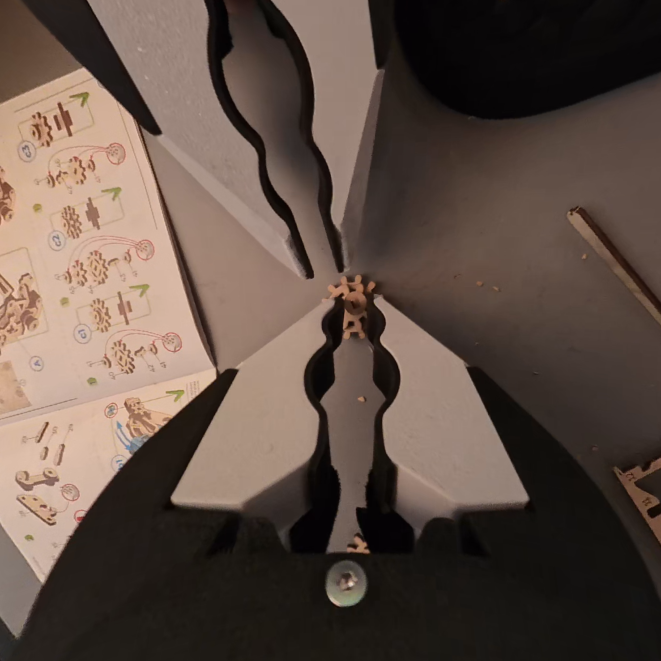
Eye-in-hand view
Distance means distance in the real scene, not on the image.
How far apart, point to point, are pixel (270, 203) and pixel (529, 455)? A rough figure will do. 10 cm.
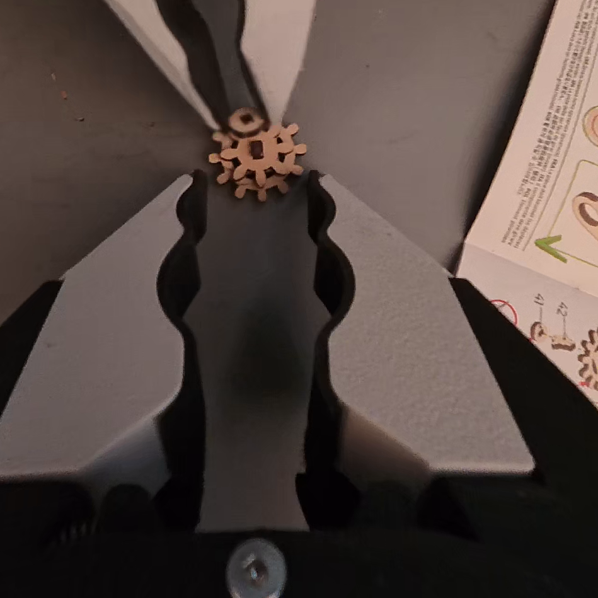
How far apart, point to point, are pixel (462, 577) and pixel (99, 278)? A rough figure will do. 7 cm.
